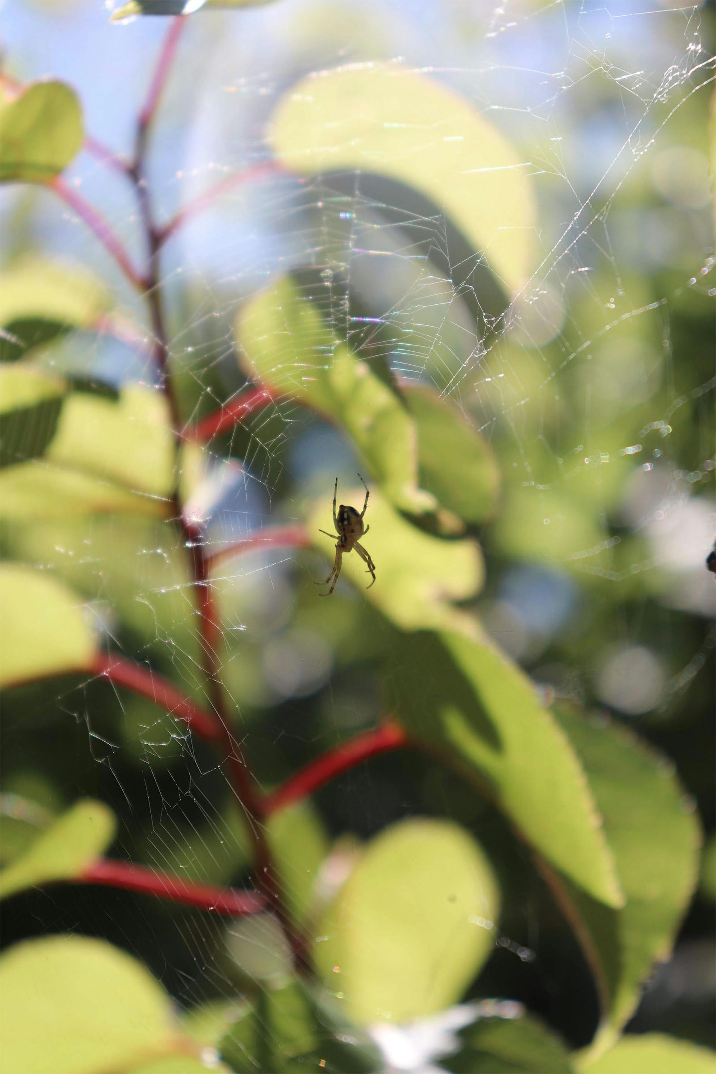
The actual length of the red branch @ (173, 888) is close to four centimetres.
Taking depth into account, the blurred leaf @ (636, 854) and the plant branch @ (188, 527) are ten centimetres apart.
